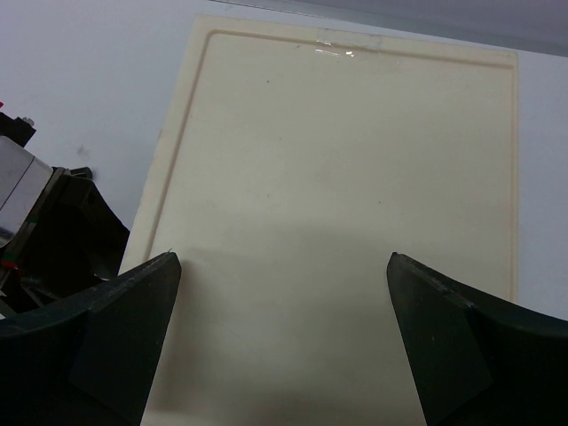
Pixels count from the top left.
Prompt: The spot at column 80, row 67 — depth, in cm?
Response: 46.4 cm.

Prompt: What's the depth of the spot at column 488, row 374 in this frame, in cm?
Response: 7.4 cm.

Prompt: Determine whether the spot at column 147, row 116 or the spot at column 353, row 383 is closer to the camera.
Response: The spot at column 353, row 383.

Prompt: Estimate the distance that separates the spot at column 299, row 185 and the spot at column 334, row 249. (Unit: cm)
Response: 3.3 cm.

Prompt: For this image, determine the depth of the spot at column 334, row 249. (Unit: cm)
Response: 15.1 cm.

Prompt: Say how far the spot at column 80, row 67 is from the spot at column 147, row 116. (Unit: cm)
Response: 12.6 cm.

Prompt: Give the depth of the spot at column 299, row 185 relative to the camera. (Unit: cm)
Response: 16.0 cm.

